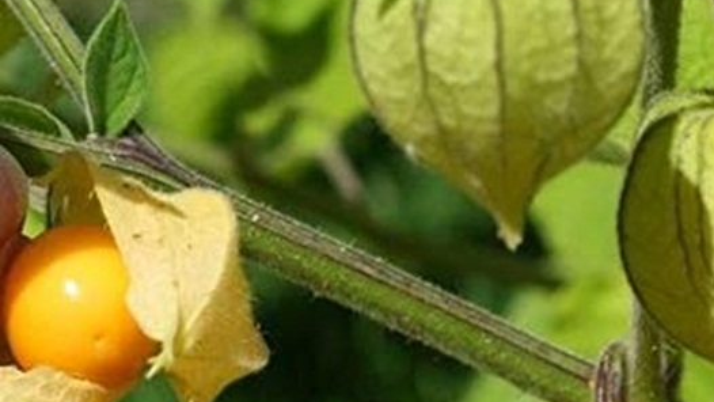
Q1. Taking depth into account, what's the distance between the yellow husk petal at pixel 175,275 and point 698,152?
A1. 0.059m

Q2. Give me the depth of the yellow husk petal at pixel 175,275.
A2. 0.415m

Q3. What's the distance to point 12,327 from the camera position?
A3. 0.424m

